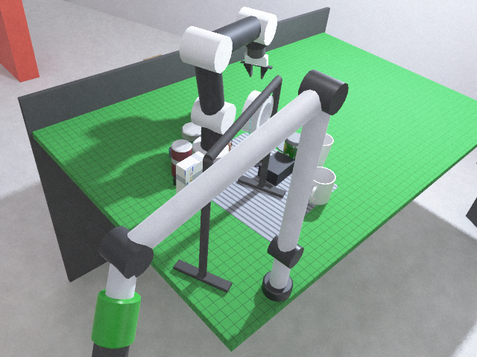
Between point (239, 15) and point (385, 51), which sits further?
point (385, 51)

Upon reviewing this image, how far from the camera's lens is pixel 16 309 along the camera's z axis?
201.0 cm

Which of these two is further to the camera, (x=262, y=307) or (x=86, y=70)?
(x=86, y=70)

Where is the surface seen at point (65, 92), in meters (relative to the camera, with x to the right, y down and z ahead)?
(-0.623, -0.309, 1.580)

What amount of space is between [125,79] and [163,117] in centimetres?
21.5

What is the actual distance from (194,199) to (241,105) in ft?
3.83

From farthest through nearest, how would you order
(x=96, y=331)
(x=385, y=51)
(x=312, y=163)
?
1. (x=385, y=51)
2. (x=312, y=163)
3. (x=96, y=331)

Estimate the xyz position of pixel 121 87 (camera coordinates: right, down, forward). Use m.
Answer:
(-0.461, -0.361, 1.739)

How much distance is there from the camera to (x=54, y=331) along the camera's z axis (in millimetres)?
1947

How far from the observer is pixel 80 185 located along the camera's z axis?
1.40 meters

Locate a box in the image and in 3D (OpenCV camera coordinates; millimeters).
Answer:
(278, 168), at (132, -33, 1451)

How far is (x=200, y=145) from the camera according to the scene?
60.45 inches

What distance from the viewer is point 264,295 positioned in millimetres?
1126

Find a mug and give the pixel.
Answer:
(321, 190)

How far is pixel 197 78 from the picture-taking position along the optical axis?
1.30 metres

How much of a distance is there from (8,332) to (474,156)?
316.7 cm

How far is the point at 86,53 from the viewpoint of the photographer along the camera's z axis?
397.4cm

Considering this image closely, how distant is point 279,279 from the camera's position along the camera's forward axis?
108.3cm

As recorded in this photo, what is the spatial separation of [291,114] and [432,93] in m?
1.57
